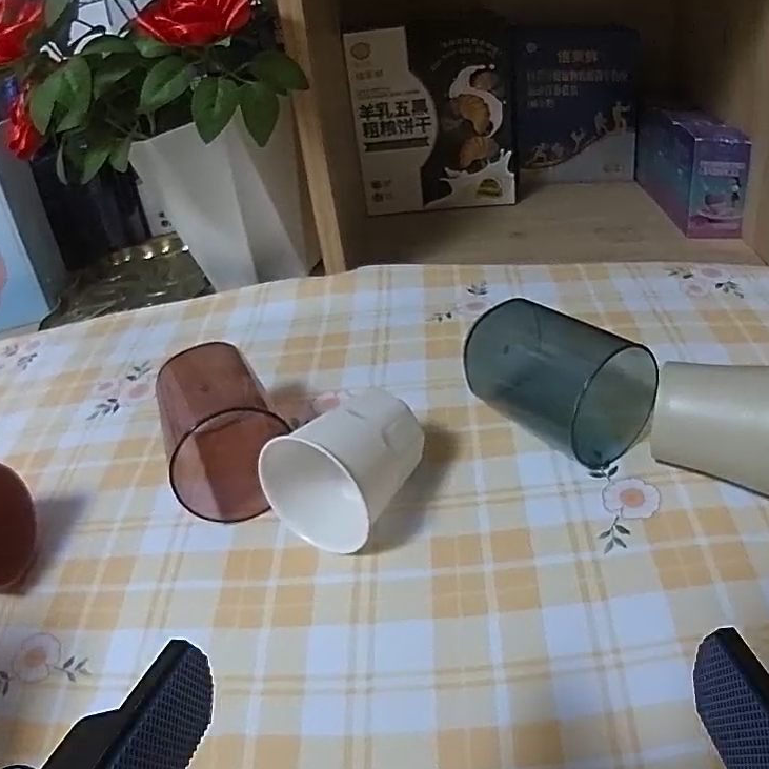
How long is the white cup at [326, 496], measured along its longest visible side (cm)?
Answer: 8.4
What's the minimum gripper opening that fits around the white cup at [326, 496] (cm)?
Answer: 5.5
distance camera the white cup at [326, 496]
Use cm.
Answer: 32.4
